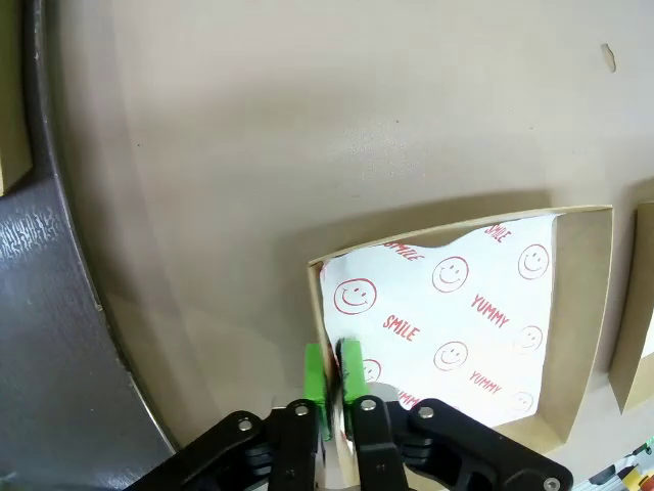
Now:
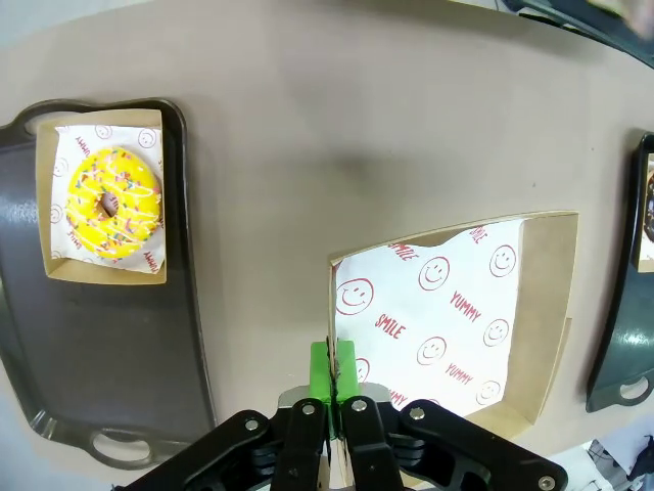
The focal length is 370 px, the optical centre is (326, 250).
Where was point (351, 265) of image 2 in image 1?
moved
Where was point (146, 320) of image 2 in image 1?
[32, 302]
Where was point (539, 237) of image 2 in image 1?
moved
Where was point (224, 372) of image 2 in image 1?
[193, 387]
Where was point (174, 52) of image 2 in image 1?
out of view
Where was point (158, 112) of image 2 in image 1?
out of view
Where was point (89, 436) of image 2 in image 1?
out of view
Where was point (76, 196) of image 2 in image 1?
out of view
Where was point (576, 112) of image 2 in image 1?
out of view
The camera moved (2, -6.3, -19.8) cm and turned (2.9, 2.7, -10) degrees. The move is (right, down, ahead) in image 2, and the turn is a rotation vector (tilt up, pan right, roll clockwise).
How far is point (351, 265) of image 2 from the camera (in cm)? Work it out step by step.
In image 1: it moved, so can't triangulate
Depth by eye ≈ 14.9 cm
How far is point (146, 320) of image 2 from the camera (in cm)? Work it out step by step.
In image 1: (32, 302)
Lens distortion: too large to triangulate
Depth by eye ≈ 33.6 cm
